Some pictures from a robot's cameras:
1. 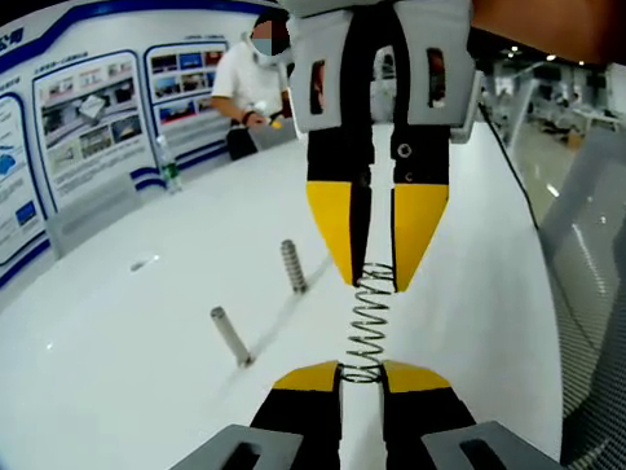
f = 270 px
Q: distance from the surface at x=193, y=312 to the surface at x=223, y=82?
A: About 137cm.
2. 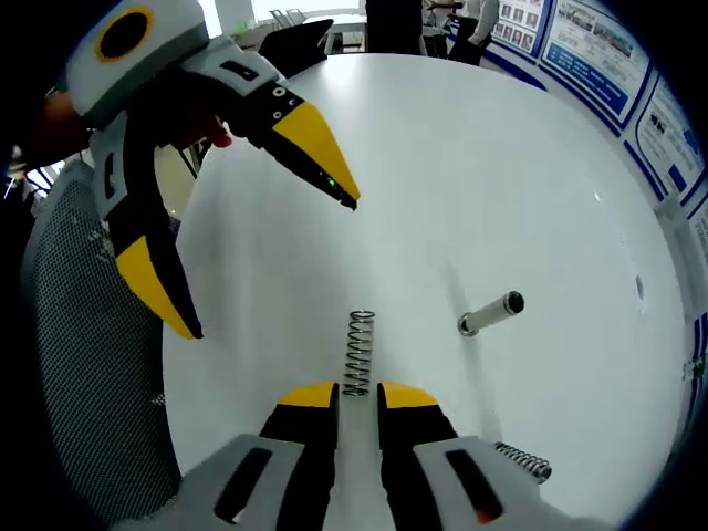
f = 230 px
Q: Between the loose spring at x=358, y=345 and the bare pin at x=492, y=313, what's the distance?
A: About 8cm.
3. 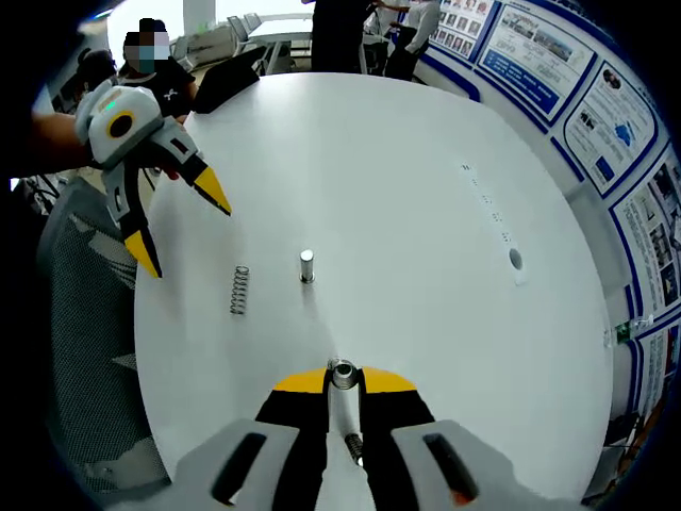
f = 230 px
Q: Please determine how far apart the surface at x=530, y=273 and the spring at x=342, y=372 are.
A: About 39cm.
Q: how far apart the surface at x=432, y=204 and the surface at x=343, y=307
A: About 21cm.
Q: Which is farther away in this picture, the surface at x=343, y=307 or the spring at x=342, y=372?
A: The surface at x=343, y=307.
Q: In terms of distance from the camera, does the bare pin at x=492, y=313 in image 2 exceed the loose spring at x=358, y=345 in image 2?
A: Nope.
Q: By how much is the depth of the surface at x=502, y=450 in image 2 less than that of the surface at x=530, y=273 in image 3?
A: 21cm.
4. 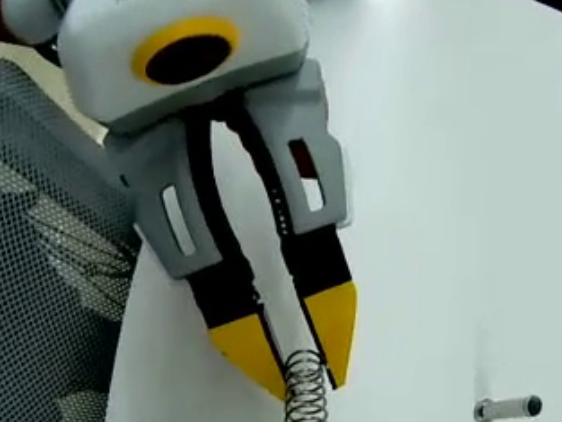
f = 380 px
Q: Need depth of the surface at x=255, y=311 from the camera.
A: About 14cm.
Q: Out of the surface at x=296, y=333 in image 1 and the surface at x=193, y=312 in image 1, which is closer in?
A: The surface at x=296, y=333 in image 1.
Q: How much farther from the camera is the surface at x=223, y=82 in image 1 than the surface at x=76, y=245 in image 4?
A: 102cm.
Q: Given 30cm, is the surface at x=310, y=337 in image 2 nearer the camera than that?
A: Yep.
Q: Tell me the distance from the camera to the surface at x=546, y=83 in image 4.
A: About 36cm.
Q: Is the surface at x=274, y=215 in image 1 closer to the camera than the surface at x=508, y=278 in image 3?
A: Nope.
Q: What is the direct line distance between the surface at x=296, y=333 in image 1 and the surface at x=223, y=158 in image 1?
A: About 244cm.
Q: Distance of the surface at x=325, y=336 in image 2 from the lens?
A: About 14cm.
